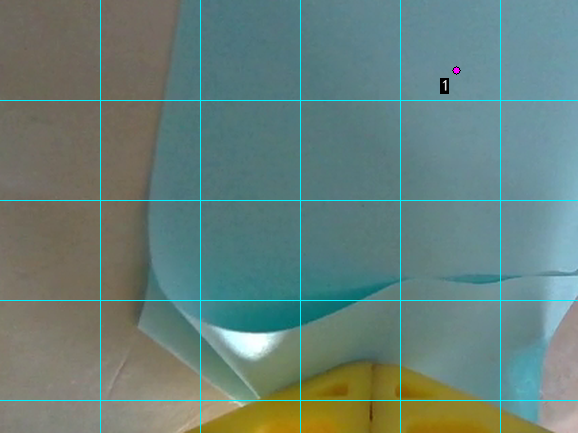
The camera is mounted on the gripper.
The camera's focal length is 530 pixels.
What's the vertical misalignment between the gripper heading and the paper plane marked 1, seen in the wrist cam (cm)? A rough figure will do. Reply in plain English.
The up/down move of the end effector in its own frame that lines it up with the paper plane marked 1 is 6 centimetres up.
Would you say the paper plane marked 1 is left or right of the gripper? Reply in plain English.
From the hand's current position, the paper plane marked 1 is to the right.
